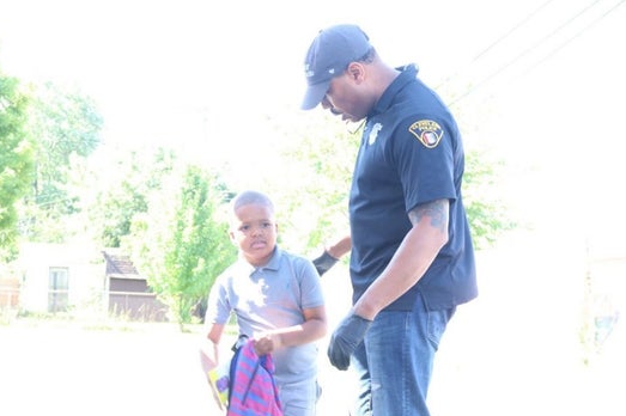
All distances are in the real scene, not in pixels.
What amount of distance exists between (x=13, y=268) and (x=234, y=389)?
160 ft

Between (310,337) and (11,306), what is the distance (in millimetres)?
44490

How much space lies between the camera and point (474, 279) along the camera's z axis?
9.56 ft

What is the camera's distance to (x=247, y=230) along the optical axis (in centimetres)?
365

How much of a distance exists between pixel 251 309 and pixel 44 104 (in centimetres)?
6143

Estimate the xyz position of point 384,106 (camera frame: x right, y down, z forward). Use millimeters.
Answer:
(244, -343, 2896)

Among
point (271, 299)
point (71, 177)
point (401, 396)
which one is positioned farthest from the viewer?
point (71, 177)

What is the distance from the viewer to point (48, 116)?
62.2 meters

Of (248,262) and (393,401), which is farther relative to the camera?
(248,262)

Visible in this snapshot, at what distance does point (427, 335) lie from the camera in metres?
2.76

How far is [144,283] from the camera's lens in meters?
47.3

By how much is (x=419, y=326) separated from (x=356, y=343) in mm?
231

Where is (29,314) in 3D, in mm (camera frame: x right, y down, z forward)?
(-13896, 5251, 41877)

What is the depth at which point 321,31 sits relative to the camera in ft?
9.76

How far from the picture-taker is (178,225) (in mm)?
39149

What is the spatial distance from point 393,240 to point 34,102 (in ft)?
117

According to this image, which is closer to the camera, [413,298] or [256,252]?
[413,298]

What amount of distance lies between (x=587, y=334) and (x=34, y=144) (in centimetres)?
2801

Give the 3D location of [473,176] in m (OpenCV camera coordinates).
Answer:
(5.14, -1.02, 27.29)

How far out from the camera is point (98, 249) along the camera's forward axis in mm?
54034

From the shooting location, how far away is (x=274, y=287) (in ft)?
11.9

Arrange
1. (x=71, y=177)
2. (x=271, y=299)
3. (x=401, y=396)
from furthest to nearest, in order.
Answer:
(x=71, y=177), (x=271, y=299), (x=401, y=396)

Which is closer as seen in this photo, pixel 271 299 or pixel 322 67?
pixel 322 67
